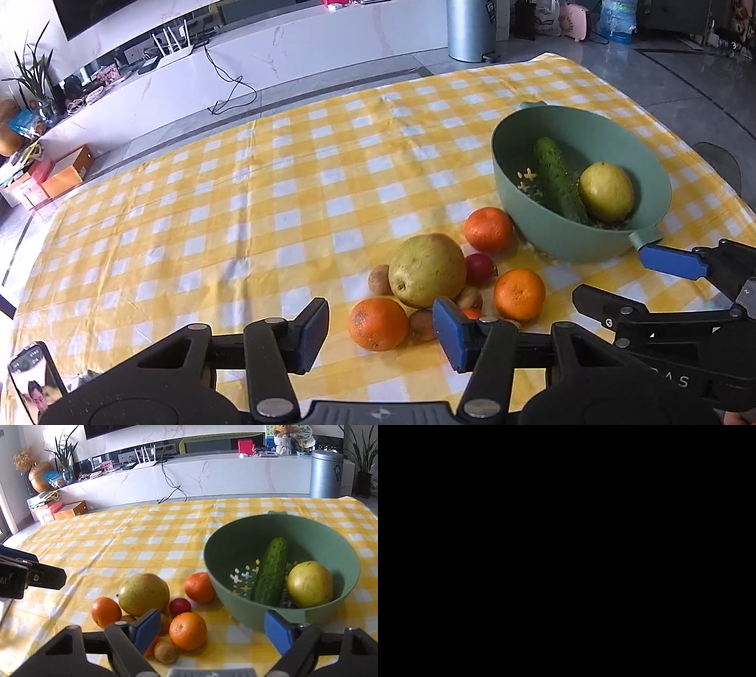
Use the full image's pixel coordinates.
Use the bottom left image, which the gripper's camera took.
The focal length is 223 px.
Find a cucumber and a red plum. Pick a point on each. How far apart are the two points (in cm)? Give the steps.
Cucumber: pixel (271, 571), depth ≈ 28.2 cm
Red plum: pixel (180, 606), depth ≈ 28.2 cm
Offset across the image ≈ 12.6 cm
Depth offset = 28.2 - 28.2 = 0.0 cm
Total distance = √(offset across the image² + depth offset²) = √(12.6² + 0.0²) = 12.6 cm
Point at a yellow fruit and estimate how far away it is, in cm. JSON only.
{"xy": [310, 584], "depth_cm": 24.6}
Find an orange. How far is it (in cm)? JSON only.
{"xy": [188, 631], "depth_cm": 23.2}
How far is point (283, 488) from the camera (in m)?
1.67
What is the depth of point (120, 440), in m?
1.74
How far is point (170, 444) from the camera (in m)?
1.78
